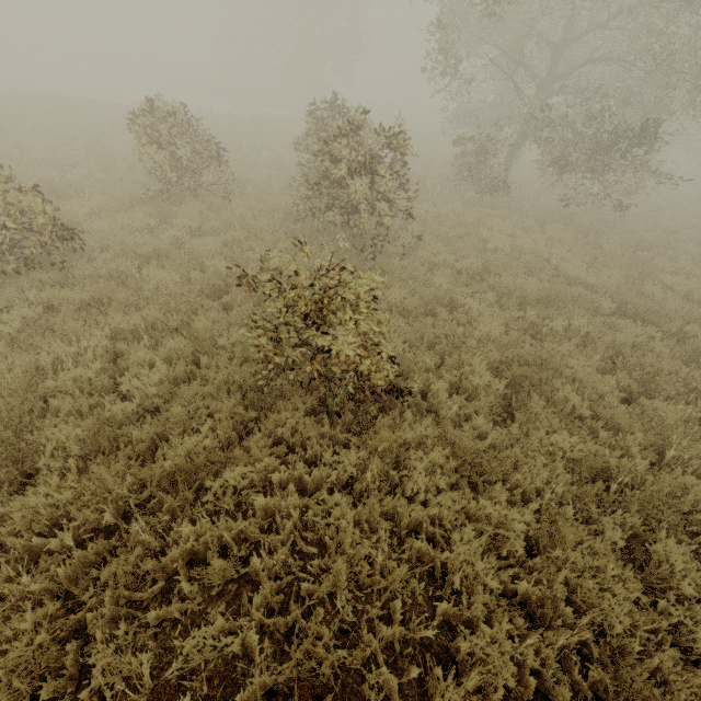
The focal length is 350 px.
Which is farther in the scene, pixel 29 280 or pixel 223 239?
pixel 223 239

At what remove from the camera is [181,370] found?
487 cm

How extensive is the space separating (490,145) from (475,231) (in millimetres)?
5741

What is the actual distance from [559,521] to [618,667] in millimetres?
1161

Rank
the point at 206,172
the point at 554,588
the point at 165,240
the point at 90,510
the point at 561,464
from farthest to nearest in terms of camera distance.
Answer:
the point at 206,172, the point at 165,240, the point at 561,464, the point at 90,510, the point at 554,588

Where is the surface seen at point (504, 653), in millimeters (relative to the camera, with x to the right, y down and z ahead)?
(1263, 2486, 2877)

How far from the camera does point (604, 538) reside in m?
3.79

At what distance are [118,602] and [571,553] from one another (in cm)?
409

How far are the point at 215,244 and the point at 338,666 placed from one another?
24.4ft

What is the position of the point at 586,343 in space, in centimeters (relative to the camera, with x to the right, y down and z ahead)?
(468, -14, 695)

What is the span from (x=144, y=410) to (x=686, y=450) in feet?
24.0

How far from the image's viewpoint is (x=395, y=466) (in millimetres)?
4461

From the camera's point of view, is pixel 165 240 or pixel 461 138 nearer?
pixel 165 240

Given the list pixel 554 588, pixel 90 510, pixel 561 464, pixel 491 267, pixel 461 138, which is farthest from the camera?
pixel 461 138

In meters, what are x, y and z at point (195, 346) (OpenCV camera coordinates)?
(-2.34, -0.06, 5.30)

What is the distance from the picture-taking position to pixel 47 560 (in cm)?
313

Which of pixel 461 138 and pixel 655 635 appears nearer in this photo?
pixel 655 635

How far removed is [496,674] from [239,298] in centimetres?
610

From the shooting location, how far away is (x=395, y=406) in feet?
16.9

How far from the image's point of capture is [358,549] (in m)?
3.36

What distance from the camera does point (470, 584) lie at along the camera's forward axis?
330 centimetres

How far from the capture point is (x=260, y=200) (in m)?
10.9

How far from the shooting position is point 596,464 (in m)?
4.51
